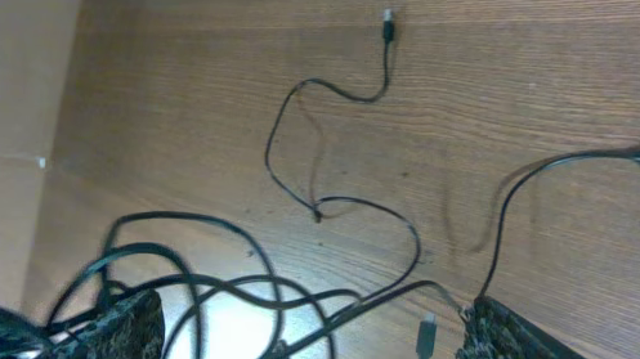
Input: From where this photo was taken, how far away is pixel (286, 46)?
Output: About 505 mm.
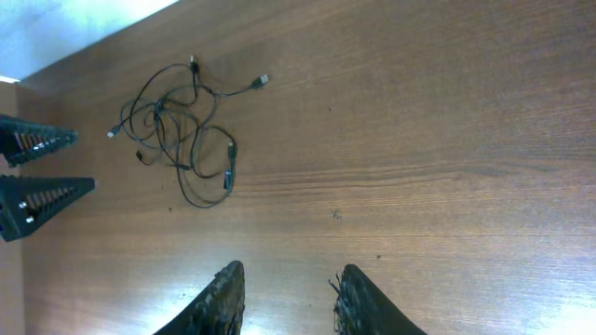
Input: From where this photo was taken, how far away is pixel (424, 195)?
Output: About 406 mm.
